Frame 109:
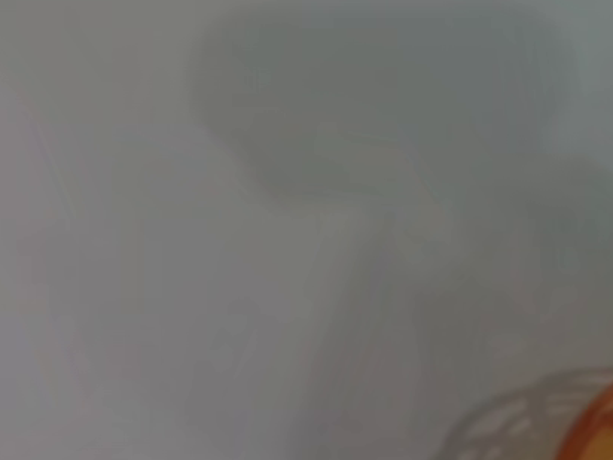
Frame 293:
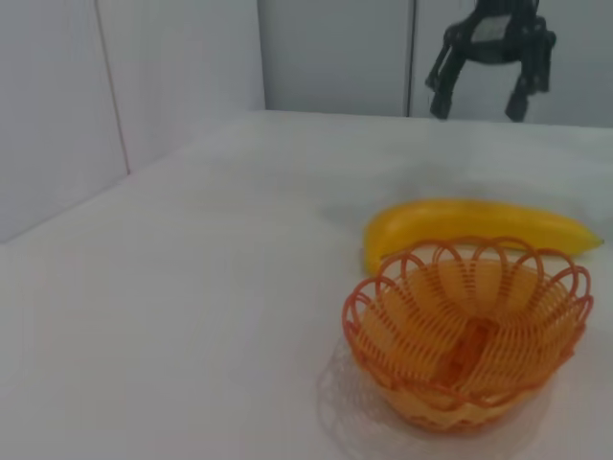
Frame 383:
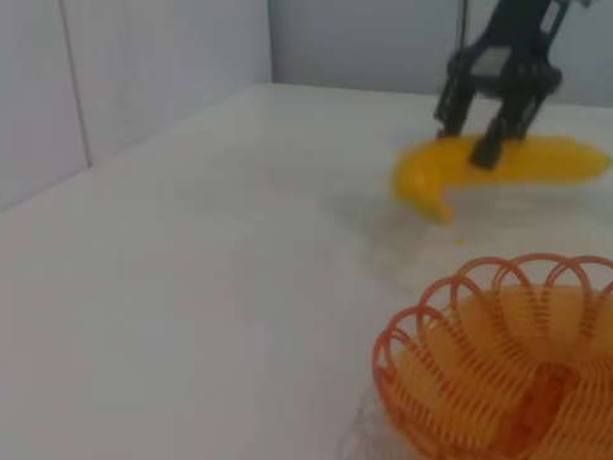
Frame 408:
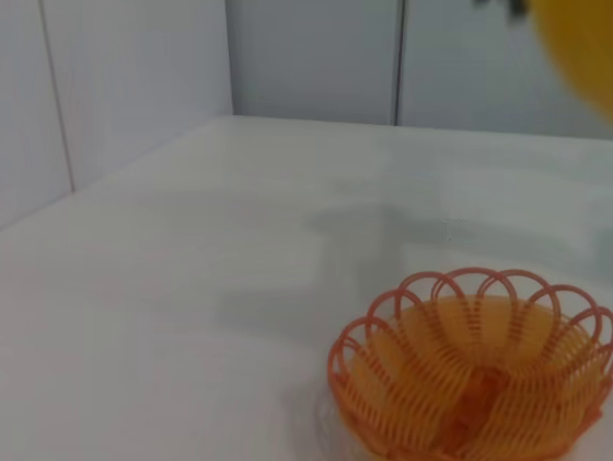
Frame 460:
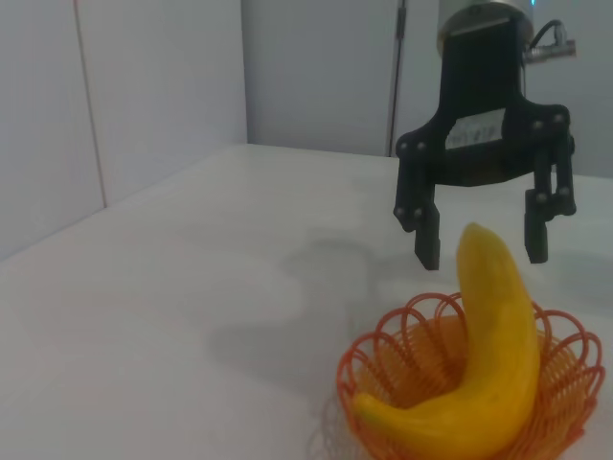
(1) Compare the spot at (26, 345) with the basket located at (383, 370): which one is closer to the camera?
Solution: the basket located at (383, 370)
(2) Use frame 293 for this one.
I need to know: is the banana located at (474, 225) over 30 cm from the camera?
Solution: yes
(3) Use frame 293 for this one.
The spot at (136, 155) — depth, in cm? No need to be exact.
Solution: 69 cm
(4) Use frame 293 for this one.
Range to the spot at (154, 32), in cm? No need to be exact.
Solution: 69 cm
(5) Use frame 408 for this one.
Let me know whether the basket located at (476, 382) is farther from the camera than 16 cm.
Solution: yes
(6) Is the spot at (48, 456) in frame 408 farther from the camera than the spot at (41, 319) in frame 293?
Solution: no
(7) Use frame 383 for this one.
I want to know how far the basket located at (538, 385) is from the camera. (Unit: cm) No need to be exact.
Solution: 36 cm
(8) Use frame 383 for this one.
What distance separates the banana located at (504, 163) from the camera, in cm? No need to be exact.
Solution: 53 cm
